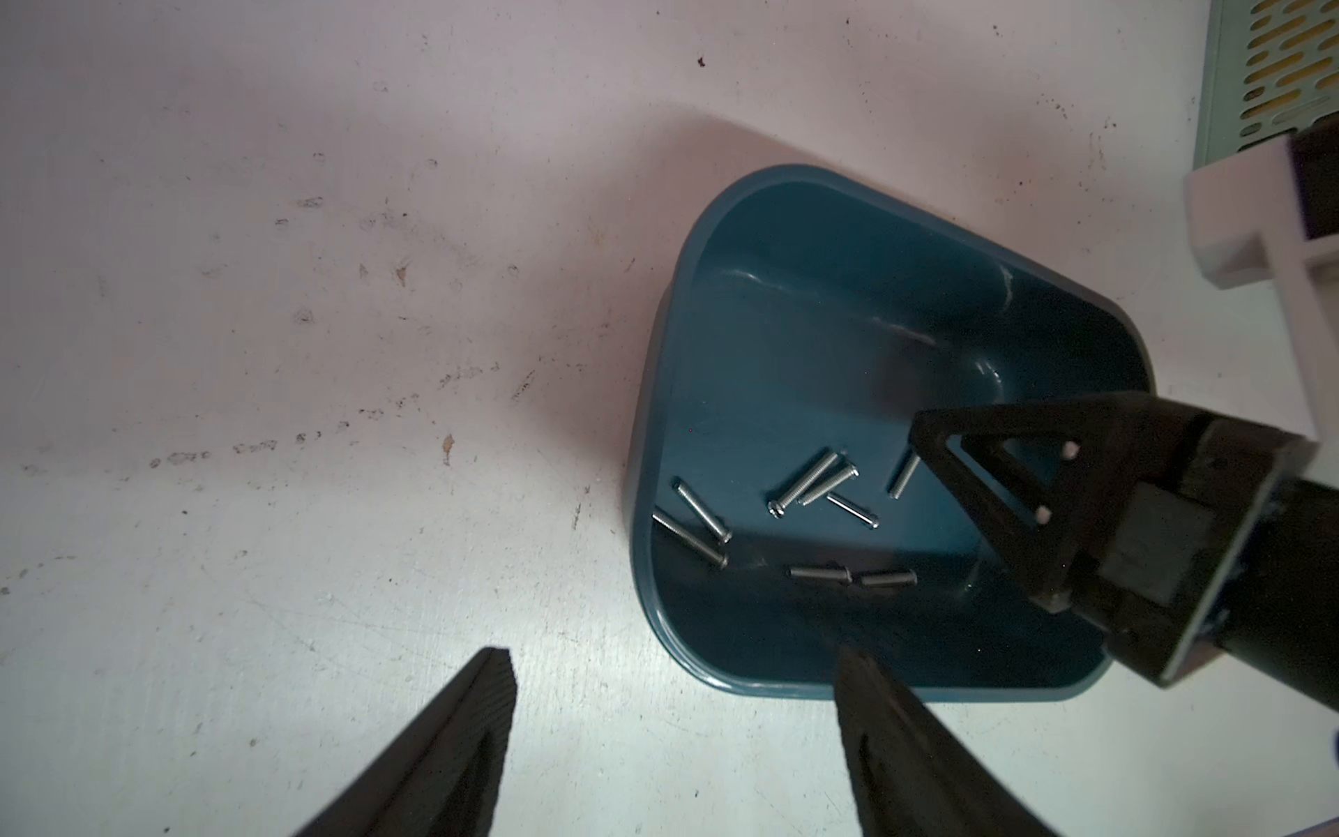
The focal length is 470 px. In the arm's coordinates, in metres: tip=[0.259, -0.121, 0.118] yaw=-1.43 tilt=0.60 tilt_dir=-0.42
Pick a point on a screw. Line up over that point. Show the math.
Screw: pixel (825, 463)
Going straight down, the gripper lands at: (583, 548)
Offset right in the image: about 0.117 m
Offset up in the image: about 0.031 m
Image right, in the arm's axes = (cos(yaw), sin(yaw)) = (cos(-1.43), sin(-1.43)) = (0.140, -0.990)
Image up, in the arm's axes = (-sin(yaw), cos(yaw)) = (0.990, 0.140)
Move = offset right * image right + offset up * image up = 0.117 * (0.140, -0.990) + 0.031 * (0.990, 0.140) = (0.047, -0.111) m
Target = tip + move = (0.259, -0.121) + (0.047, -0.111) = (0.306, -0.232) m
Distance to move = sqrt(0.047^2 + (-0.111)^2) = 0.121 m
Already lined up (within 0.02 m)? 0.121 >= 0.02, so no
